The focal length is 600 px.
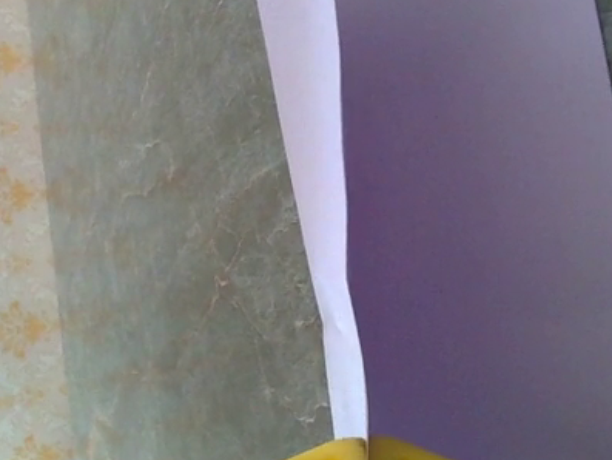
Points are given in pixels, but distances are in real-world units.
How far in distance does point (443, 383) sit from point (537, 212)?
4.6 cm

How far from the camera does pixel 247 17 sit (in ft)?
0.669

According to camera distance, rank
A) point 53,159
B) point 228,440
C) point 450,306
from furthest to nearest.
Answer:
point 53,159 → point 228,440 → point 450,306

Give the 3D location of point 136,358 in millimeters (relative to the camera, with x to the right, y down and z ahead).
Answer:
(-101, 78, 375)

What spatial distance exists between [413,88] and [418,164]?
0.017 metres

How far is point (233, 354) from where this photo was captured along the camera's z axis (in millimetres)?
239

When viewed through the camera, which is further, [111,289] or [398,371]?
[111,289]

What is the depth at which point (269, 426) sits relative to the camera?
217 millimetres

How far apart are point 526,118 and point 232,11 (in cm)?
13.7

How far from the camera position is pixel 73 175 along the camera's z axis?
491 mm

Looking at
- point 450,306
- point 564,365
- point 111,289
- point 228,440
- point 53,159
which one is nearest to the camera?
point 564,365

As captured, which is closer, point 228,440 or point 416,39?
point 416,39

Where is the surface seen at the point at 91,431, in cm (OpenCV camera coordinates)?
(-18.1, 17.1, 52.8)

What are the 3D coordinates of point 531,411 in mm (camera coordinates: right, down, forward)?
(43, 34, 110)

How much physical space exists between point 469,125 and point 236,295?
135mm

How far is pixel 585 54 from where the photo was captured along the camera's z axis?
96mm

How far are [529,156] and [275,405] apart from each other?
13.7 cm

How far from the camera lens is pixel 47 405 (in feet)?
2.168

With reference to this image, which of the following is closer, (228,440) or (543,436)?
(543,436)

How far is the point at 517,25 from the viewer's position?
0.107 meters

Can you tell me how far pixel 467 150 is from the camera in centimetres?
12.1

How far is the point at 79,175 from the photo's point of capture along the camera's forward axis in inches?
18.63

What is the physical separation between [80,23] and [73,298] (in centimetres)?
23.7
